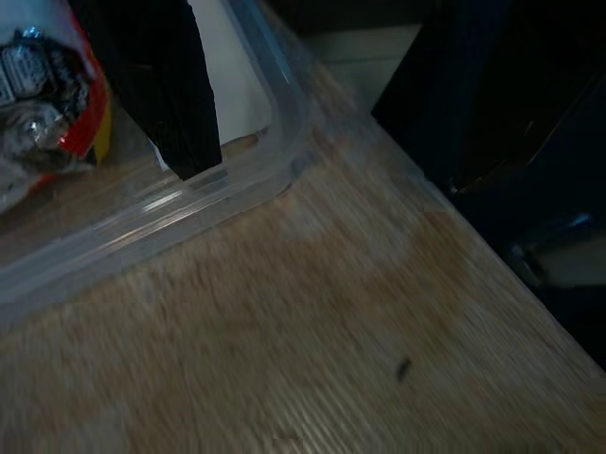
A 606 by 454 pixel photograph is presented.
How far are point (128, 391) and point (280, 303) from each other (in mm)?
67

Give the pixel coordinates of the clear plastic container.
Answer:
[189,212]

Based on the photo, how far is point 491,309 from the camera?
148 mm

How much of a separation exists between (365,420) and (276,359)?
3.9 centimetres

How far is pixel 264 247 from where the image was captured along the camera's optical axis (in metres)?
0.16

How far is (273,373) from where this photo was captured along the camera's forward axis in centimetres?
14.6

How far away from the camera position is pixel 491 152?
3.61 inches

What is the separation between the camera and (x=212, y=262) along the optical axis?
0.520 ft

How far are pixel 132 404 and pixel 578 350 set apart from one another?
169 mm

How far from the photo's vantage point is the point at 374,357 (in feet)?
0.48

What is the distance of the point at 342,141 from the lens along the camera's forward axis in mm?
172

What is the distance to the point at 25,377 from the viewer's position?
15.4 cm

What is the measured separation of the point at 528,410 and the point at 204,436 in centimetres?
11.7

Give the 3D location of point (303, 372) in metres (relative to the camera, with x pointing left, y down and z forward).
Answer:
(0.000, 0.057, 0.145)

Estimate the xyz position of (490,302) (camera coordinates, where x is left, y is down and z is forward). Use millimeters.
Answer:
(-73, 31, 148)
